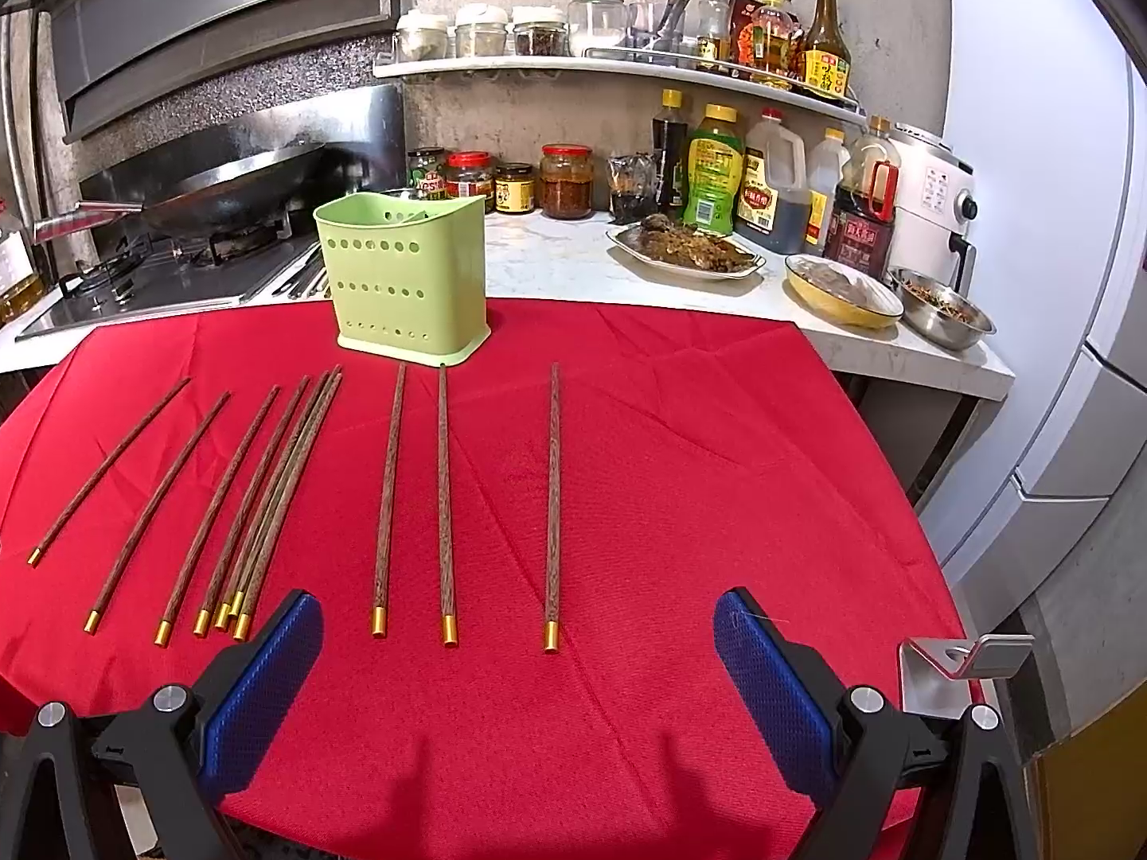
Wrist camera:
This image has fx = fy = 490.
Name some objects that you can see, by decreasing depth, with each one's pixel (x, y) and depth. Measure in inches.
1. glass jar: [514, 182]; 29.4 in
2. glass jar: [425, 165]; 28.9 in
3. glass jar: [469, 174]; 28.8 in
4. glass jar: [566, 179]; 28.1 in
5. green bottle: [715, 155]; 25.9 in
6. yellow bowl: [887, 309]; 19.1 in
7. green plastic basket: [407, 278]; 14.5 in
8. brown wooden chopstick: [261, 563]; 10.1 in
9. brown wooden chopstick: [238, 581]; 9.8 in

